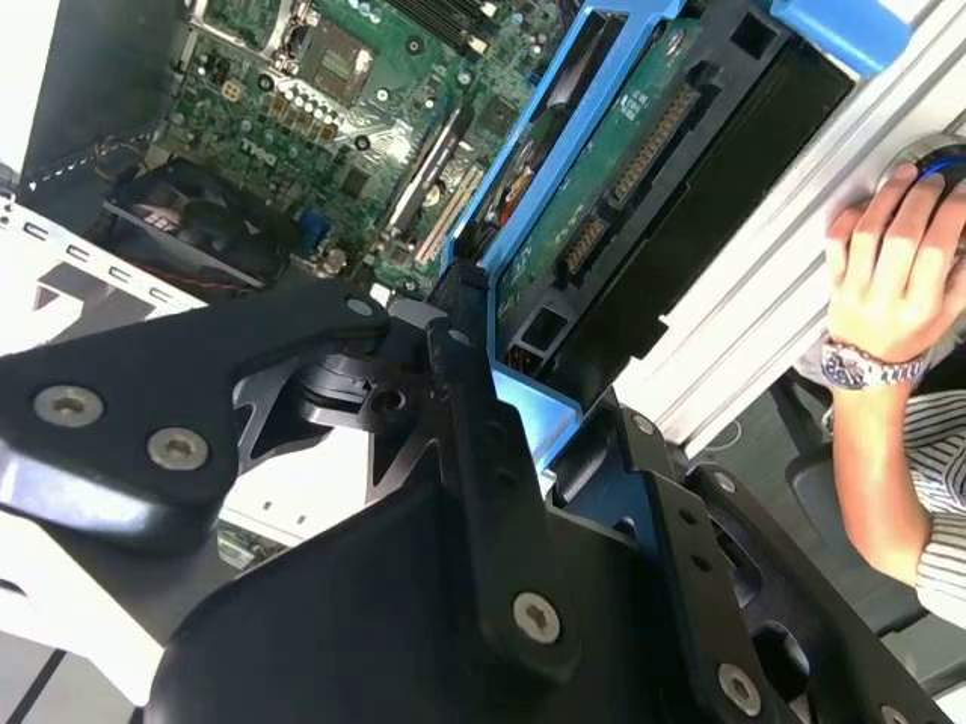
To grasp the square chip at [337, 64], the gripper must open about 4.1 cm.
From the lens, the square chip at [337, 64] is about 39.9 cm away.
